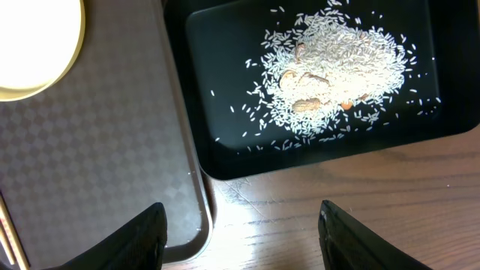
Question: Is the black tray at 215,27 sitting left or right of the fingertips?
Answer: That's left.

Question: Is the yellow plate at 42,25 sitting left or right of the fingertips?
Answer: That's left.

Question: Would the yellow plate at 42,25 remain out ahead of the end effector after it moves 40 cm forward? Reply YES or NO.
Answer: NO

Question: How far forward must the end effector still travel before its fingertips come level with the black tray at 215,27?
Answer: 21.0 cm from the fingertips.

Question: Vertically, in the tool's frame, how far is it from the tool tip's line to the yellow plate at 42,25?
Answer: Approximately 7.0 cm up.

